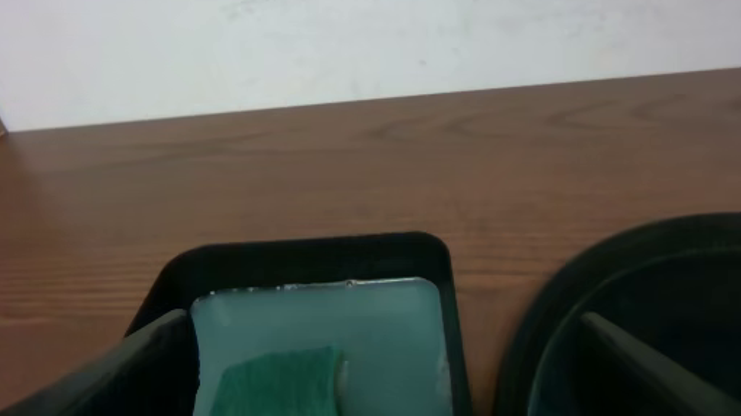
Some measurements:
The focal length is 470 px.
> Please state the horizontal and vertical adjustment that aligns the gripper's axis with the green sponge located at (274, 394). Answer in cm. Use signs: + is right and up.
(-5.4, -13.3)
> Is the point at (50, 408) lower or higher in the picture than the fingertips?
lower
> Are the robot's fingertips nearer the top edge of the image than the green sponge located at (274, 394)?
yes
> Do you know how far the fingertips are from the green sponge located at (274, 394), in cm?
17.0
